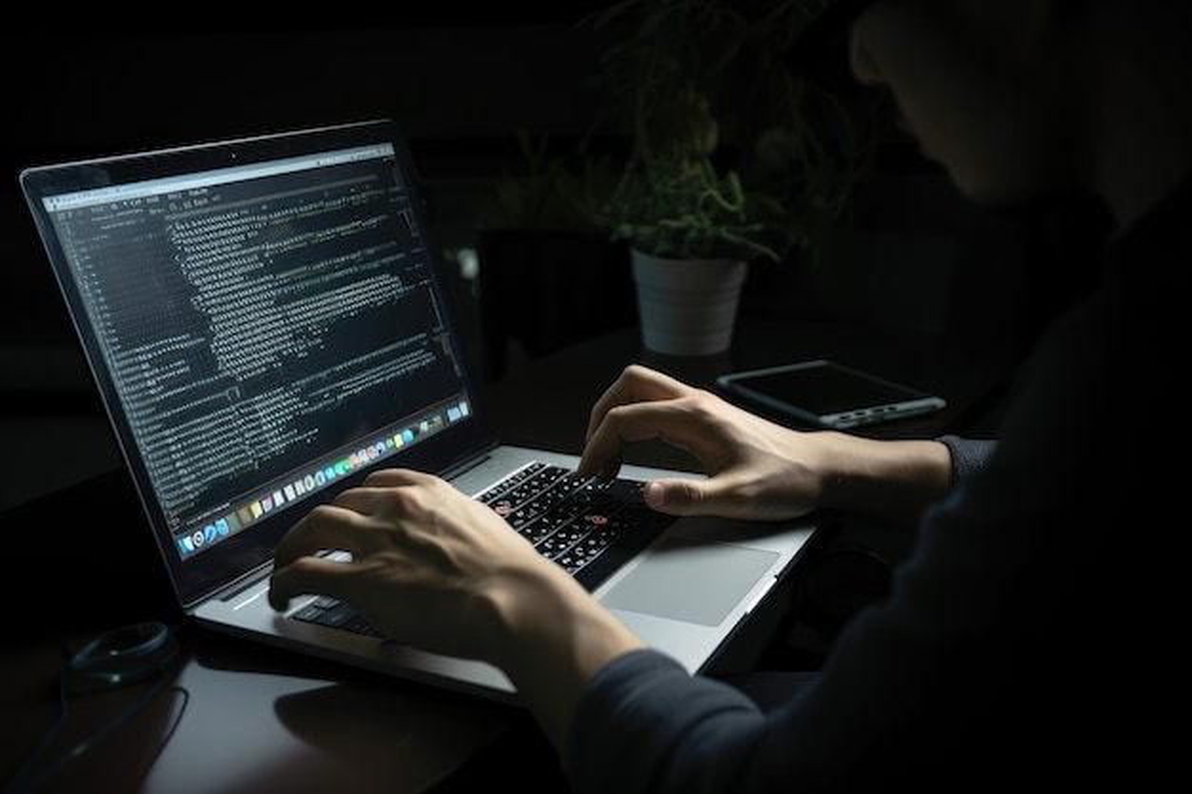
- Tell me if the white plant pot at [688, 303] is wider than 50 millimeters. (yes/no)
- yes
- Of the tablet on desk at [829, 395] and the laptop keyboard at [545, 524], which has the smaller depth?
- the laptop keyboard
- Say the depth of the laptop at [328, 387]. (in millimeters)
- approx. 834 millimeters
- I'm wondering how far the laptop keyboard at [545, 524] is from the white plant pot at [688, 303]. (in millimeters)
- approx. 354 millimeters
